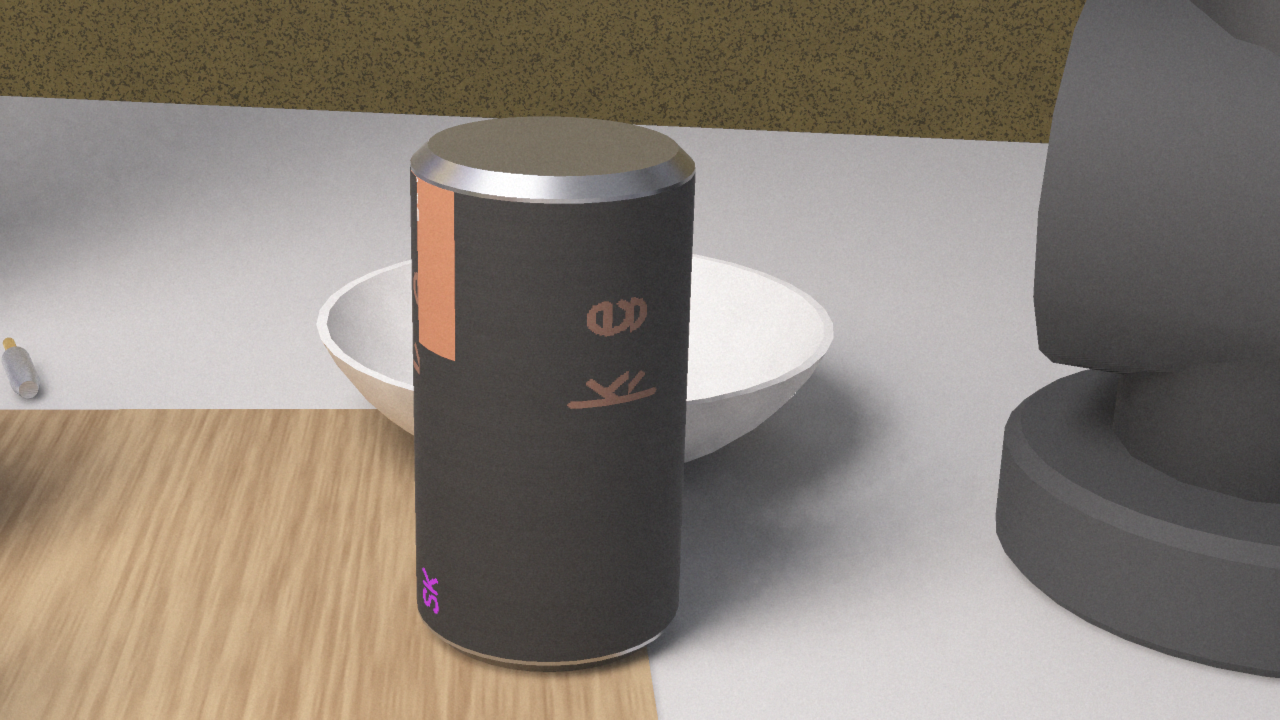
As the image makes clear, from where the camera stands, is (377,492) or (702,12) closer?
(377,492)

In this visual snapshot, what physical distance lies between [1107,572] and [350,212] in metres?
0.446

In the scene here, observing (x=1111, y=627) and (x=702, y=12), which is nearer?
(x=1111, y=627)

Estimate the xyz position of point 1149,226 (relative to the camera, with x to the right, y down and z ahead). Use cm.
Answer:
(12.2, -3.2, 44.0)

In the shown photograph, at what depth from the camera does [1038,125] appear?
3098 mm

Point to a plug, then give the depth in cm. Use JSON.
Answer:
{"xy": [20, 369], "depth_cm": 59.7}

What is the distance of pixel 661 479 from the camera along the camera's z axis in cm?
43.5

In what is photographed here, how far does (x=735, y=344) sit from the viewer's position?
60.7 centimetres

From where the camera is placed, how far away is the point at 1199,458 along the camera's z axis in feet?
1.537

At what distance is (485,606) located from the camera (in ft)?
1.424

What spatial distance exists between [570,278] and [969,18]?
2.750 m

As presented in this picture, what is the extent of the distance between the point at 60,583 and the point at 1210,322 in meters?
0.297

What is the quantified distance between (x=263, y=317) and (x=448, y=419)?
274 millimetres

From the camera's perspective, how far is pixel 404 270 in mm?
611

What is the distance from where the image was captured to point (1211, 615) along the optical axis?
44.7 cm

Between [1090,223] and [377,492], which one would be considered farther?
[377,492]

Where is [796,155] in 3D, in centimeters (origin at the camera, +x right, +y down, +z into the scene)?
(7.9, -10.4, 93.6)

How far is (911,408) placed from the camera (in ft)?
2.007
